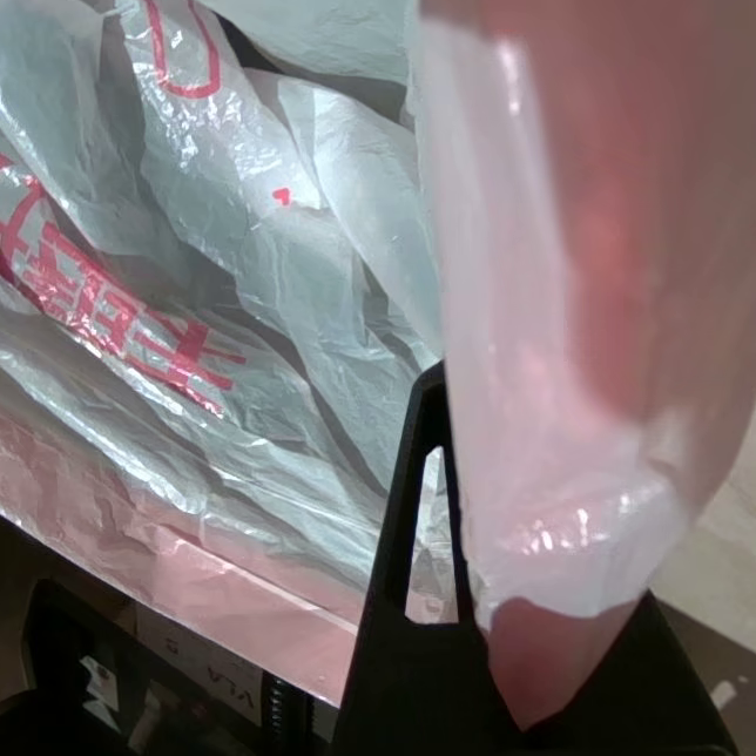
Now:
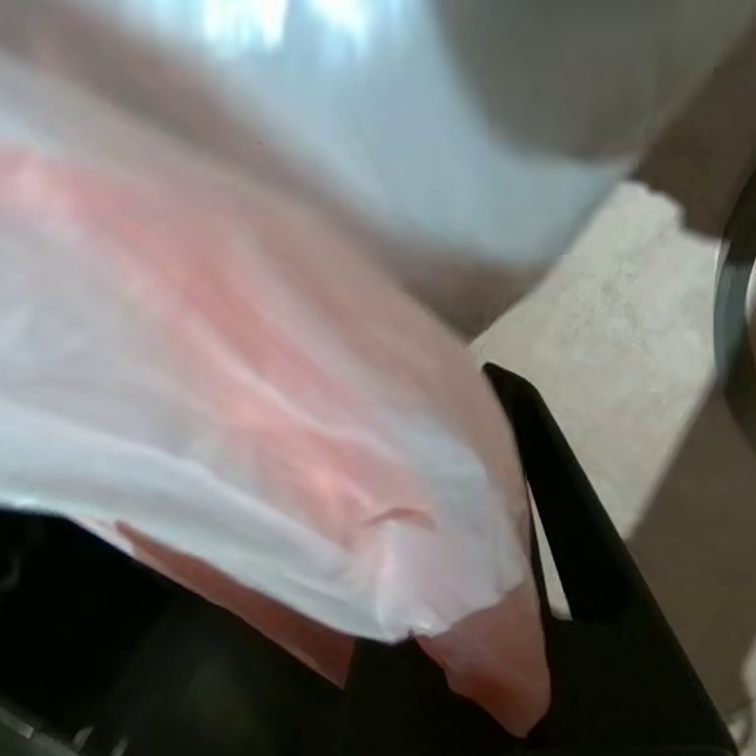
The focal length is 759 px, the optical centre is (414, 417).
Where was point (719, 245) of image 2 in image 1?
out of view
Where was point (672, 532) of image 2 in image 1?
out of view
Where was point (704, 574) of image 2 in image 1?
out of view
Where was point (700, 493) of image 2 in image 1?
out of view
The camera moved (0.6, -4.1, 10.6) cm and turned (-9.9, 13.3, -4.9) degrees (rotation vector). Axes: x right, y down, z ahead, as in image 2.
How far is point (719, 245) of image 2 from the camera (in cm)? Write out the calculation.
In image 1: out of view, so can't triangulate
Estimated depth ≈ 31.4 cm
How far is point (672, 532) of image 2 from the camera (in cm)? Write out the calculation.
In image 1: out of view, so can't triangulate
Estimated depth ≈ 41.7 cm
